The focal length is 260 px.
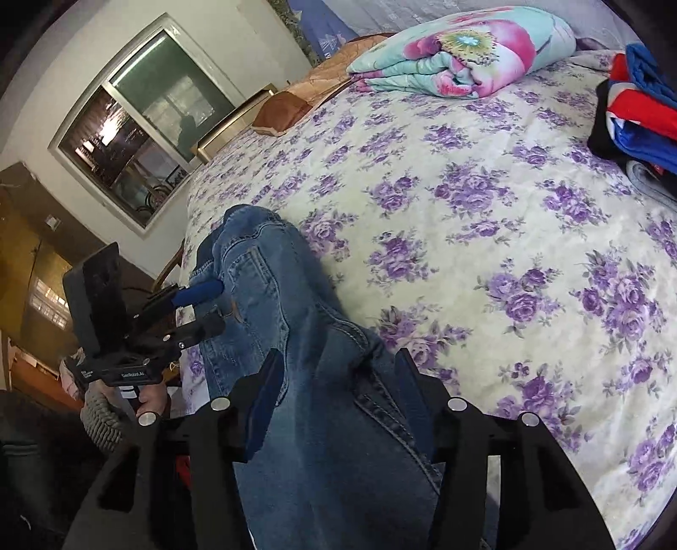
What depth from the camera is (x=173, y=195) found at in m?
1.466

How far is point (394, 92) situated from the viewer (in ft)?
1.347

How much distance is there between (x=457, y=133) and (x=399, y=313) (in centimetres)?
22.6

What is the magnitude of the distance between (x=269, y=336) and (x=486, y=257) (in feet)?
0.575

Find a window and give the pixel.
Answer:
(144,123)

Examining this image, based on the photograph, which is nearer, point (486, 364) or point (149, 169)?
point (486, 364)

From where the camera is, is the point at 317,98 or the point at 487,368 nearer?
the point at 487,368

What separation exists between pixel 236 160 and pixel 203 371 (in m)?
0.674

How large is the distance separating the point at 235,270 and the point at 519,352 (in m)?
0.230

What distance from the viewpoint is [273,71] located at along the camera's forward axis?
1180 millimetres

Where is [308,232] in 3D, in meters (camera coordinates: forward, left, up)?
(0.268, 0.033, 0.060)

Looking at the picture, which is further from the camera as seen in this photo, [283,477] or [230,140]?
[230,140]

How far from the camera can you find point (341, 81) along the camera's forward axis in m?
0.558

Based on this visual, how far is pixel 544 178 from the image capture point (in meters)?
0.167

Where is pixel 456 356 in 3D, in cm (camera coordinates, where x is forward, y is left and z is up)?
(14.9, -7.3, -4.2)

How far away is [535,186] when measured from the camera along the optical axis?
0.169 meters

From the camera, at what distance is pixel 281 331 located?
188 mm

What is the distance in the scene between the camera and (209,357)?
215mm
